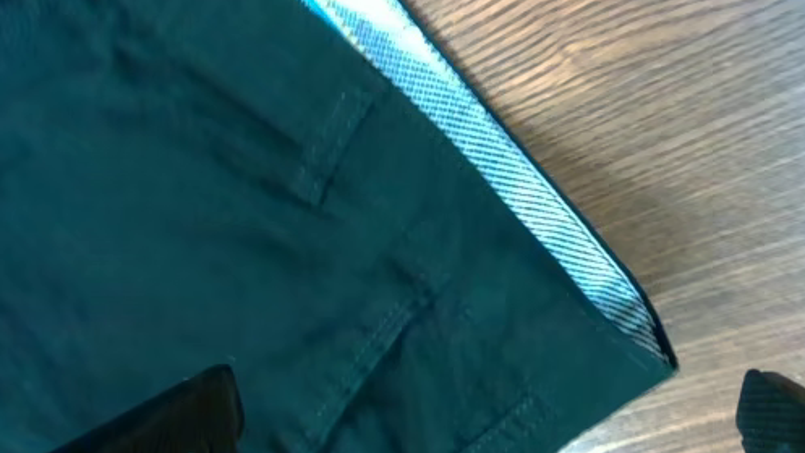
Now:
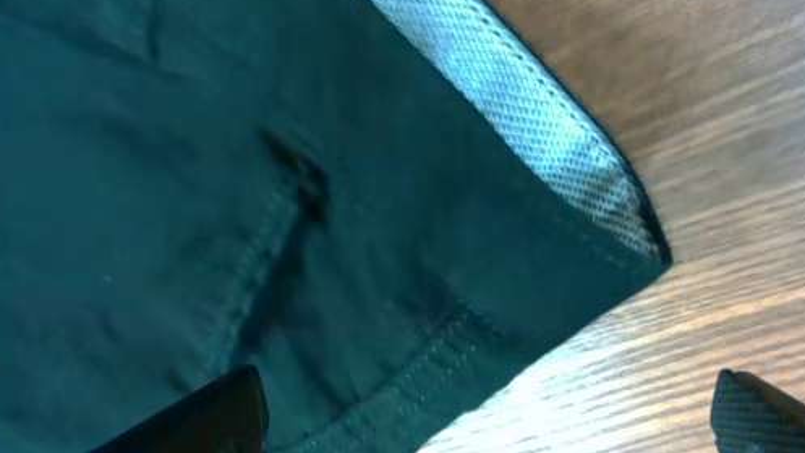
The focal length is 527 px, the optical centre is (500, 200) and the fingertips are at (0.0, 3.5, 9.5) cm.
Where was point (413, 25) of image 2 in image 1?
[506, 200]
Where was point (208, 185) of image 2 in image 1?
[335, 292]
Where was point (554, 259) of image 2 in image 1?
[601, 361]
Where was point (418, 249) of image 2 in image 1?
[501, 350]
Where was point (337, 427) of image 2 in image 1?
out of view
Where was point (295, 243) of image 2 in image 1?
[400, 340]
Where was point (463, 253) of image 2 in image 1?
[535, 354]
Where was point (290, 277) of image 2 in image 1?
[387, 367]
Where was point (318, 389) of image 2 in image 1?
out of view
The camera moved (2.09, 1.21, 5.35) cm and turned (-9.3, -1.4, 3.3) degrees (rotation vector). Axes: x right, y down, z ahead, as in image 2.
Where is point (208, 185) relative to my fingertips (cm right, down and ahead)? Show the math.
In image 1: (335, 292)
Lens distortion: small
Without the rotation = (335, 292) rotated by (9.3, 1.4, -3.3) degrees = (355, 214)
Shift in x = 355 - 208 = 147 px
Pixels from centre = 355 - 500 = -145 px
Depth = (focal length × move right - pixels from centre × move ahead) / shift = (527 × 2.09 - (-145) × 5.35) / 147 = (1101.43 - (-775.75)) / 147 = 1877.18 / 147 = 12.8 cm
Right of the camera = (x - centre x) × depth / focal length = (208 - 500) × 12.8 / 527 = -7.1 cm
Down from the camera = (y - centre y) × depth / focal length = (185 - 200) × 12.8 / 527 = -0.4 cm
Offset = (right, down, depth) - fingertips = (-7.1, -0.4, 12.8) - (0.0, 3.5, 9.5) = (-7.1, -3.9, 3.3) cm
Between the fingers? no
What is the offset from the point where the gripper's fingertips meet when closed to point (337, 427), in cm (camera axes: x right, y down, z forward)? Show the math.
In image 1: out of view, so can't triangulate
Depth ≈ 15.1 cm
Right of the camera = (x - centre x) × depth / focal length = (337 - 500) × 15.1 / 527 = -4.7 cm
Down from the camera = (y - centre y) × depth / focal length = (427 - 200) × 15.1 / 527 = 6.5 cm
Offset = (right, down, depth) - fingertips = (-4.7, 6.5, 15.1) - (0.0, 3.5, 9.5) = (-4.7, 3.0, 5.6) cm
Between the fingers? no
